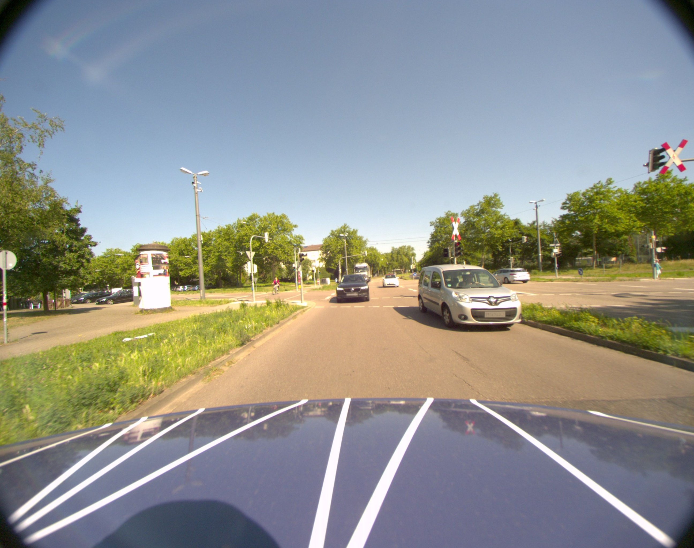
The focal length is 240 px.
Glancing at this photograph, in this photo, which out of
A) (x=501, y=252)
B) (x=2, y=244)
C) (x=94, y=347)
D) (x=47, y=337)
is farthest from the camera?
(x=501, y=252)

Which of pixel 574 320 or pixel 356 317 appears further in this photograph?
pixel 356 317

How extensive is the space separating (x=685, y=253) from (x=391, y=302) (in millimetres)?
65304

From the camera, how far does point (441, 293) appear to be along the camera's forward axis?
733 centimetres

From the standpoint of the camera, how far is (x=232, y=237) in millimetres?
55120

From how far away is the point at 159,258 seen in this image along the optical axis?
14.9 m

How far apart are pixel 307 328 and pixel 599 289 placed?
1712 cm

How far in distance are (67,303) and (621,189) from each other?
70642 mm

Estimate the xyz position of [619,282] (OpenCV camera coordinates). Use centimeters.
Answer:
(1916, 37, 1719)

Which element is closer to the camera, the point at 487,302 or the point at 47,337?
the point at 487,302

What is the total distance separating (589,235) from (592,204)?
46.8ft

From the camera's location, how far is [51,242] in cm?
1566

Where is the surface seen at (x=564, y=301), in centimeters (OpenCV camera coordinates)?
(957, 109, 1078)

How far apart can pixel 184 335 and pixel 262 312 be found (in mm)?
3719

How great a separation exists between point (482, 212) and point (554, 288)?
37461 millimetres

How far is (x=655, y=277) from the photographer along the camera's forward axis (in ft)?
61.8

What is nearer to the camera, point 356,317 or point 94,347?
point 94,347

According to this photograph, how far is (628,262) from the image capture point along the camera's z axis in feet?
121

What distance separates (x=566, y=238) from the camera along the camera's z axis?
149 feet

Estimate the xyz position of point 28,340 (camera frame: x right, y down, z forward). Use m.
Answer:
(-11.56, 2.29, 8.80)

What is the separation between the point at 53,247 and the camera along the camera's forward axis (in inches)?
668

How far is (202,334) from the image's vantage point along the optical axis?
20.5 ft

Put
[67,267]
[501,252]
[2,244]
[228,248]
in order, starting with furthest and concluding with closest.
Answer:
[228,248] > [501,252] > [67,267] > [2,244]
